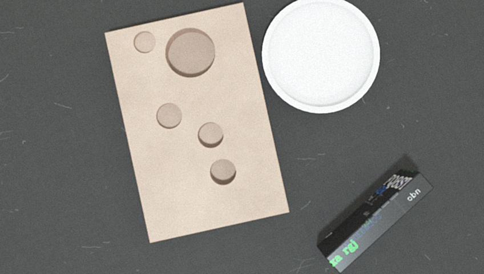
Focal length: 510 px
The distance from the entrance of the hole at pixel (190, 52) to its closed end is 0.017m.
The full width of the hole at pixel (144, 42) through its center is 0.017m.
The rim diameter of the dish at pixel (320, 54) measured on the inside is 0.084m.
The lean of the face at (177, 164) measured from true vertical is 90°.
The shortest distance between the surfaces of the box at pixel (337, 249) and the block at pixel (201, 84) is 0.038m.
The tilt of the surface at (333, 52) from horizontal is 0°.
